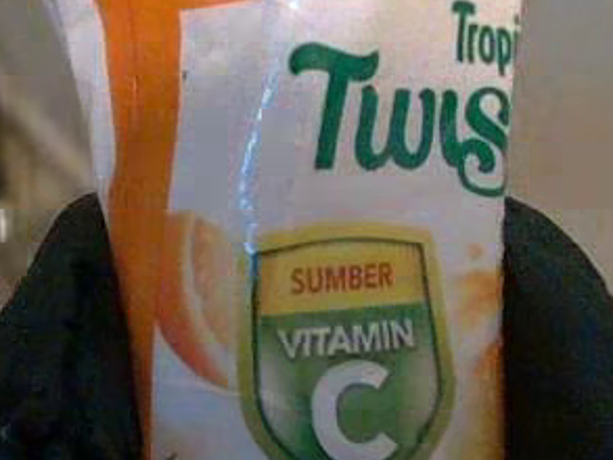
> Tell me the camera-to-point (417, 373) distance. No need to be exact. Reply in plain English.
Around 7 cm.
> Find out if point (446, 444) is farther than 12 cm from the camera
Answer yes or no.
No.
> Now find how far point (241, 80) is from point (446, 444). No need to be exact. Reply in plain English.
About 3 cm.
